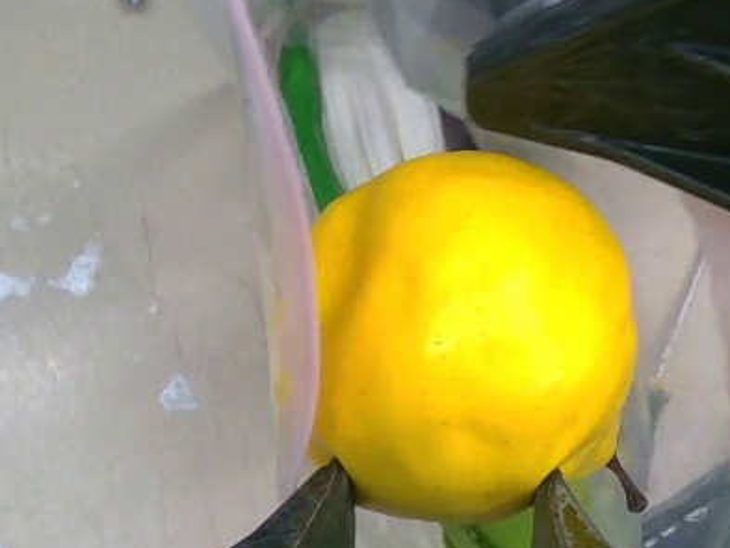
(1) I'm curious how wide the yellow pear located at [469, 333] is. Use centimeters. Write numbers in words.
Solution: five centimetres
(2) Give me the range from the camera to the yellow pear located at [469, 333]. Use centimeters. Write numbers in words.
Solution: twelve centimetres
